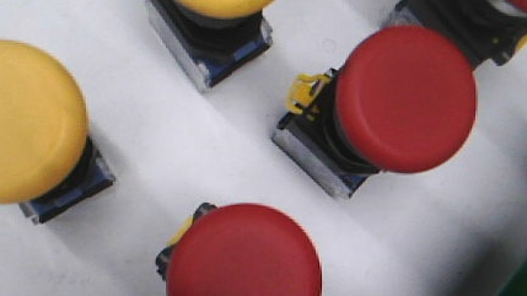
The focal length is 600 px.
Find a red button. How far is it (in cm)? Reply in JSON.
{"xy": [243, 274], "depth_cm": 14.7}
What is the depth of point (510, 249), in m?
0.241
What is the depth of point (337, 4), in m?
0.235
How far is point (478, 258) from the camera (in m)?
0.238
